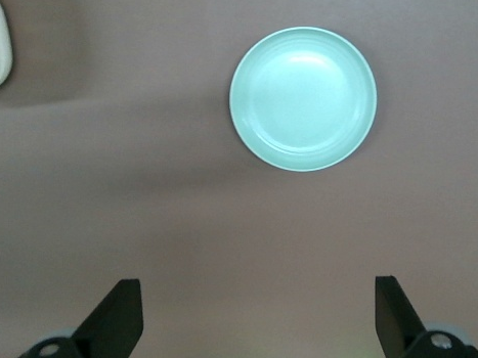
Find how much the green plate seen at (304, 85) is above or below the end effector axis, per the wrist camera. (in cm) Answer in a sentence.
In the tool frame, the up-or-down offset from the tool line to the green plate is 7.5 cm up.
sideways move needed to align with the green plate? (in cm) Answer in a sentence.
The sideways correction needed to align the end effector with the green plate is 3.1 cm right.
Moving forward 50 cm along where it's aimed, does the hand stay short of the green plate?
No.
